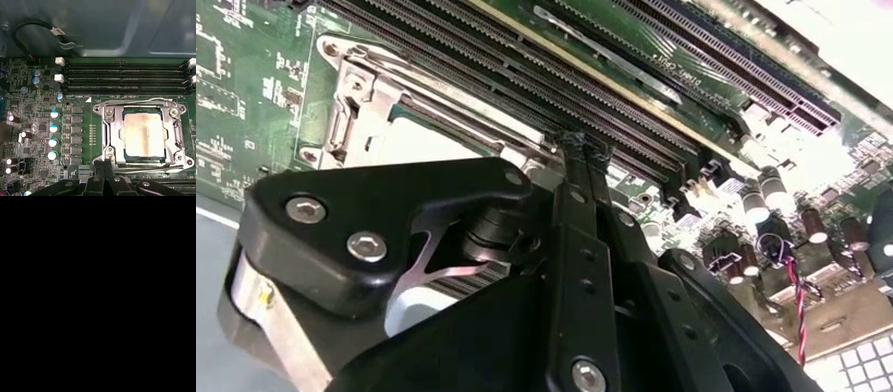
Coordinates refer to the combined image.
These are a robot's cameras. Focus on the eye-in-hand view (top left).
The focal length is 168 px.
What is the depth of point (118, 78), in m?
0.190
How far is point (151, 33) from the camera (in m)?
0.160
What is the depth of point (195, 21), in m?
0.145
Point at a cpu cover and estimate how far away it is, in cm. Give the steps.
Position in the image: (112, 126)
Opposite edges: (142, 100), (144, 172)
Span in the image = √((144 - 142)² + (172 - 100)²) = 72 px
Actual span ≈ 7.3 cm
Distance from the camera = focal length × actual span / span in the image = 168 × 7.3 / 72 = 17.0 cm
